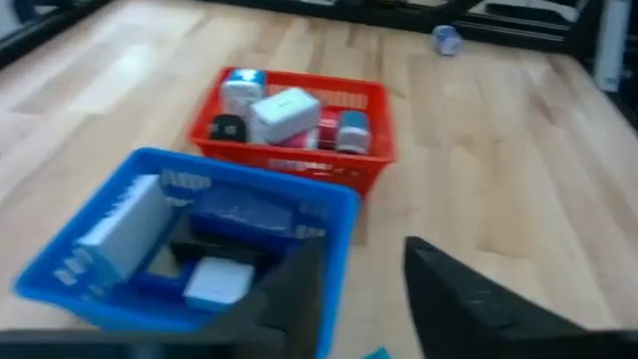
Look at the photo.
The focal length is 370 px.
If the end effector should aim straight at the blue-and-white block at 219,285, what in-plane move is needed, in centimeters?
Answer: 7.9 cm left, 7.6 cm down.
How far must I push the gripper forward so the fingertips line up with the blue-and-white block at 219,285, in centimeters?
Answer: 9.1 cm.
